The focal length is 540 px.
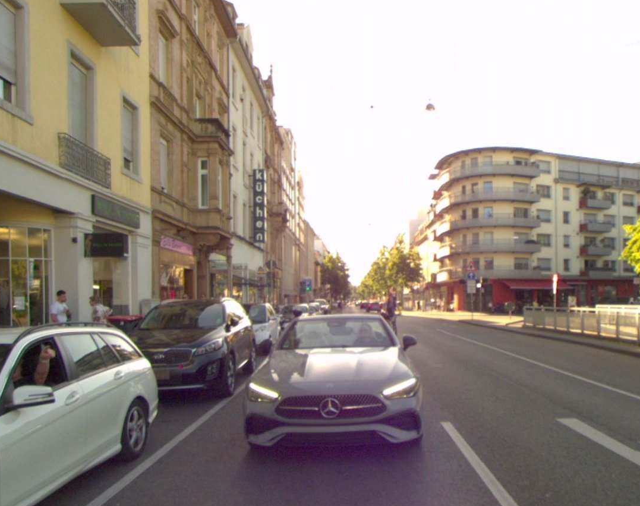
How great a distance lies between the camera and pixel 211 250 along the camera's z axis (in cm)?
2506

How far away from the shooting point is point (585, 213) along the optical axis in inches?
2496

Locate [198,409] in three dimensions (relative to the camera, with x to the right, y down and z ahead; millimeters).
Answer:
(-1916, 2532, 8615)

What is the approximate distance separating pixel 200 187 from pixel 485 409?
59.5ft

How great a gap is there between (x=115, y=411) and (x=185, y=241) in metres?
17.0

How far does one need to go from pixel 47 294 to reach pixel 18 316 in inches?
65.0

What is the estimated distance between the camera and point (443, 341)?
1987 centimetres

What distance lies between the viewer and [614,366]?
41.0ft

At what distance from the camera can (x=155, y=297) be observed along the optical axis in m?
18.5

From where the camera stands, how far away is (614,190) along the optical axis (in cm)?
6539

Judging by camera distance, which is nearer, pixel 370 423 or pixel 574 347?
pixel 370 423

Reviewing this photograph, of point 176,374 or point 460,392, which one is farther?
point 460,392

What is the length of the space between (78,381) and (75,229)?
9744mm

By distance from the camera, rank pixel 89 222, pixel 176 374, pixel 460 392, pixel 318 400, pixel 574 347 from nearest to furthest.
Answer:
pixel 318 400
pixel 176 374
pixel 460 392
pixel 89 222
pixel 574 347

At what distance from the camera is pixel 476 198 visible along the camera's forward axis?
5892 cm

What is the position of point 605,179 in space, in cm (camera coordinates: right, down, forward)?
(3505, -876, 6477)

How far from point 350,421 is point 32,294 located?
1263 cm

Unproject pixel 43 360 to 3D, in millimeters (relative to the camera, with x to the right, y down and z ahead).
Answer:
(-2223, 891, 4505)

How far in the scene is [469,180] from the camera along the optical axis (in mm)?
60965

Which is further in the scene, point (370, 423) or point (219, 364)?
point (219, 364)

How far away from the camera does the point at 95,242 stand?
13.9 m

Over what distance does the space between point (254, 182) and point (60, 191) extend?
82.3 ft

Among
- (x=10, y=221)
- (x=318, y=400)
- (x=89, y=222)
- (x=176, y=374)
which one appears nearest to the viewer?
(x=318, y=400)
